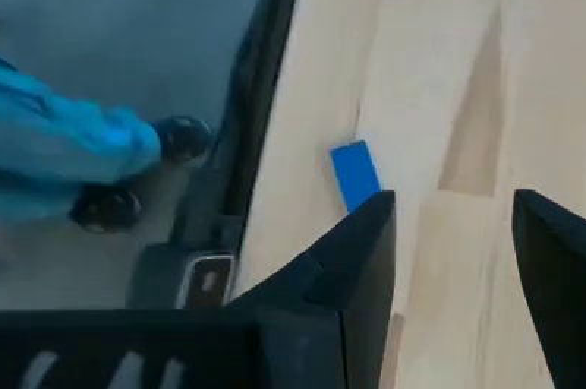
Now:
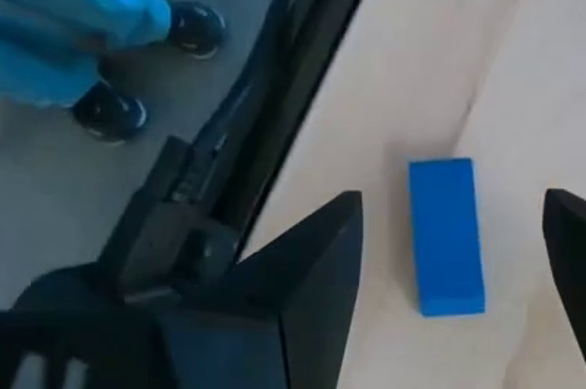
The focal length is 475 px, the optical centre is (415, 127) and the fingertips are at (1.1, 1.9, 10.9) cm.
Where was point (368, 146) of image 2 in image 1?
[305, 149]
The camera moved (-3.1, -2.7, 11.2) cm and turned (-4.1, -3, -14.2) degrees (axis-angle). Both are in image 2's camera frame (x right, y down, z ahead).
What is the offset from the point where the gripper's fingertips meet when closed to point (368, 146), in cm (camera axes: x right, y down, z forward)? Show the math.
In image 1: (305, 149)
Lens distortion: small
With the camera's turn undone = (305, 149) rotated by (4.1, 3, 14.2) degrees = (333, 91)
Shift in y = 91 - 146 = -55 px
Pixels from centre = 91 - 127 = -36 px
Depth = (focal length * move down - pixels from centre * move ahead) / shift = (475 * (-2.7) - (-36) * 11.2) / (-55) = (-1282.5 - (-403.2)) / (-55) = -879.3 / (-55) = 16.0 cm
Right of the camera = (x - centre x) * depth / focal length = (368 - 415) * 16.0 / 475 = -1.6 cm
Down from the camera = (y - centre y) * depth / focal length = (146 - 127) * 16.0 / 475 = 0.6 cm
From the fingertips = (right, down, depth) - fingertips = (-1.6, 0.6, 16.0) - (1.1, 1.9, 10.9) = (-2.7, -1.3, 5.1) cm
Would the fingertips close on that exact spot? no
